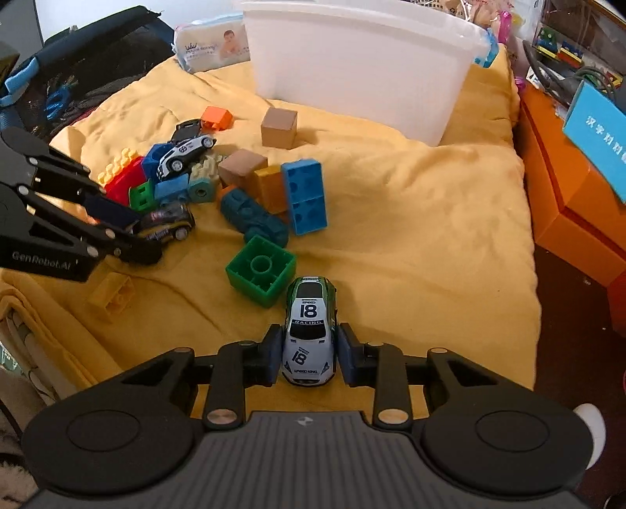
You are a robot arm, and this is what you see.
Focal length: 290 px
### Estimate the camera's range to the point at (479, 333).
6.3 in

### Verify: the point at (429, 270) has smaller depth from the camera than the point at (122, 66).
Yes

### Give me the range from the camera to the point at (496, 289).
7.0 in

